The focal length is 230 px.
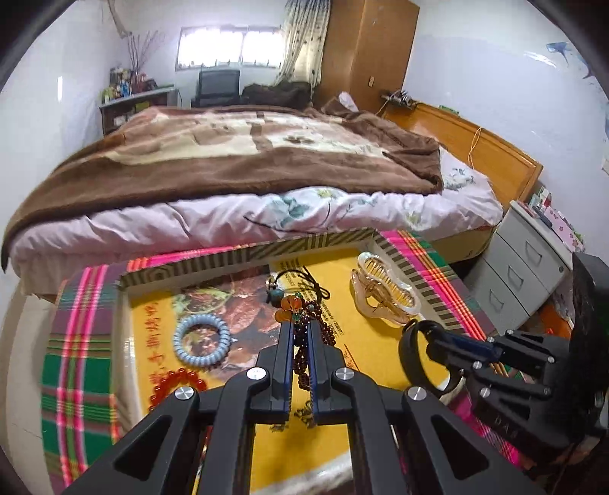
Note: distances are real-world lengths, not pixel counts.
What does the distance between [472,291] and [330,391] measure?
3.840 feet

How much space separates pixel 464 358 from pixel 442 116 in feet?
5.94

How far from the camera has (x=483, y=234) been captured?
78.2cm

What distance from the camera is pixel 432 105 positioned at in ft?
4.28

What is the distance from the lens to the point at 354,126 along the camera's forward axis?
4.406 ft

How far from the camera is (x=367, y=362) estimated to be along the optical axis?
8.04 inches

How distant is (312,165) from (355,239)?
0.46 metres

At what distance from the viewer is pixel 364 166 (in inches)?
31.09

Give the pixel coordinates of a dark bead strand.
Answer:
(305, 354)

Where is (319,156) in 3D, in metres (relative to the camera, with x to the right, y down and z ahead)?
(0.061, -0.393, 0.770)

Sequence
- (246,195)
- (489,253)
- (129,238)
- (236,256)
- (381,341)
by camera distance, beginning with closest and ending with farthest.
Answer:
(381,341), (236,256), (129,238), (246,195), (489,253)

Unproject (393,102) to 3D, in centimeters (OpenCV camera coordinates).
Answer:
(77.2, -138.8, 150.9)

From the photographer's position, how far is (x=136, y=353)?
16.8 centimetres

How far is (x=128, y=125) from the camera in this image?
0.86 metres

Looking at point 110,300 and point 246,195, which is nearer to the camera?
point 110,300

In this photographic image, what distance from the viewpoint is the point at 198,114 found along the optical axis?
3.963 feet

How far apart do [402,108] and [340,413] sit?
86.09 inches

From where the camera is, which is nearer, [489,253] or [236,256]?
[236,256]
